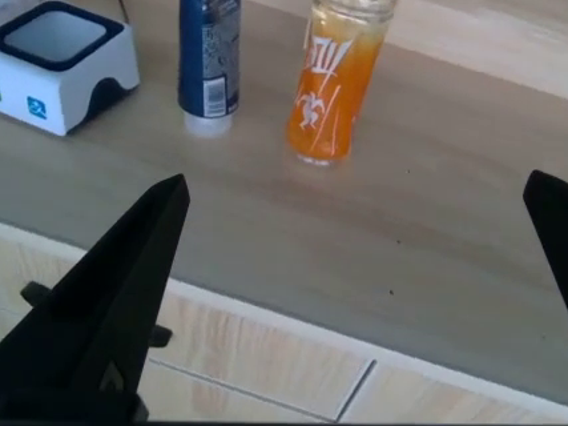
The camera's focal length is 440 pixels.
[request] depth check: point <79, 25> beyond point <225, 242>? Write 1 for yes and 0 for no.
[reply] 1
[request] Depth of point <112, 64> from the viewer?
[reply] 42.2 cm
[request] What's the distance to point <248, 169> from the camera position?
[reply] 41.4 cm
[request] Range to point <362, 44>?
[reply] 33.4 cm
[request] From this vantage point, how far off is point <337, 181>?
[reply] 42.0 cm
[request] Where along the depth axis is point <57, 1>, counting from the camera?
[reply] 44.1 cm
